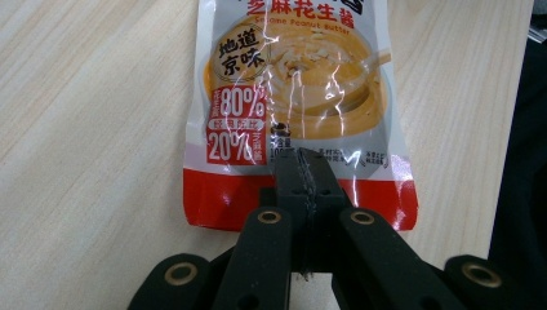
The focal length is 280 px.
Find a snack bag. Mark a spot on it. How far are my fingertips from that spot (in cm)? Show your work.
Where the fingertips would meet: at (297, 173), depth ≈ 11.4 cm
Snack bag: at (294, 87), depth ≈ 10.8 cm
Forward = object depth - fingertip depth = 10.8 - 11.4 = -0.6 cm
Right of the fingertips ≈ -0.1 cm
Down from the fingertips ≈ -3.4 cm
Straight-line distance = sqrt(forward^2 + right^2 + down^2) = sqrt((-0.6)^2 + (-0.1)^2 + (-3.4)^2) = 3.5 cm
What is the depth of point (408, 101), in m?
0.135
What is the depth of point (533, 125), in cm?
21.9
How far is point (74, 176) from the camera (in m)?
0.102
